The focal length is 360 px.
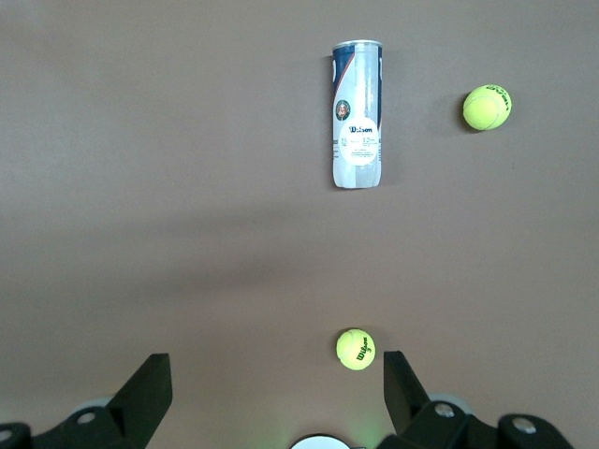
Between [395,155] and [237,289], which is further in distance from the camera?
[237,289]

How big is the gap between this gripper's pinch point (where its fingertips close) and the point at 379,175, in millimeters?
441

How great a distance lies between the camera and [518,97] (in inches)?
22.77

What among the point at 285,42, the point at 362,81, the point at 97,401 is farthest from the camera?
the point at 97,401

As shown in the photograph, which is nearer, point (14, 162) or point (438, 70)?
point (438, 70)

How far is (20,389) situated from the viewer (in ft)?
2.360

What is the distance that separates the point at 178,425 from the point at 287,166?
0.565m

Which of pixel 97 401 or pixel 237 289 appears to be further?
pixel 97 401

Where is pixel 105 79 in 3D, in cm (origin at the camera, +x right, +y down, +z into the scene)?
(-32.3, -24.0, 59.0)

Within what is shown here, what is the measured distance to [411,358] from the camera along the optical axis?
68.3cm

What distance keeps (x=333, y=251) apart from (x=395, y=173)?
17.1 cm

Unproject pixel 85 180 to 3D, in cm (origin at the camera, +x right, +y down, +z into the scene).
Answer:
(-37.7, -8.0, 62.6)

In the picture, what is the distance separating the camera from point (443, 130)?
1.949ft

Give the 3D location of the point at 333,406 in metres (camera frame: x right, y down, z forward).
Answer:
(0.063, 0.356, 0.710)

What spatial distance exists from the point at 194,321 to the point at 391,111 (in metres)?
0.514

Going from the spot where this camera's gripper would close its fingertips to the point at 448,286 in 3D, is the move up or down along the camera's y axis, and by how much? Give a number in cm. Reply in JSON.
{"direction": "down", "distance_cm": 5.0}

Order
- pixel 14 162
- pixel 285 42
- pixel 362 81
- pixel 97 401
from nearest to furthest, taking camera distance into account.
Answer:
1. pixel 362 81
2. pixel 285 42
3. pixel 14 162
4. pixel 97 401

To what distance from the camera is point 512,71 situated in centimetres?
57.0

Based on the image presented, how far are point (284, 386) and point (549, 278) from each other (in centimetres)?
53.0

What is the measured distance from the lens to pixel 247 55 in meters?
0.577

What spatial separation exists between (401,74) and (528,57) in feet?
0.654

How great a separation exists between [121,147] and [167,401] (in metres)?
0.567

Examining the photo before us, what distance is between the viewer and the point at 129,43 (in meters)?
0.576

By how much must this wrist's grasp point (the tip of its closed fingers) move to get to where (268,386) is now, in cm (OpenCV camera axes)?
(-5.5, 25.4, 54.0)

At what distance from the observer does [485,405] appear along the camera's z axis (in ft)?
2.297

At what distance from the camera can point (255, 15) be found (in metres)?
0.564

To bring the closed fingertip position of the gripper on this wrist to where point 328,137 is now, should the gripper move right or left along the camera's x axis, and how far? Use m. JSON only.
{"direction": "right", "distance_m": 0.054}
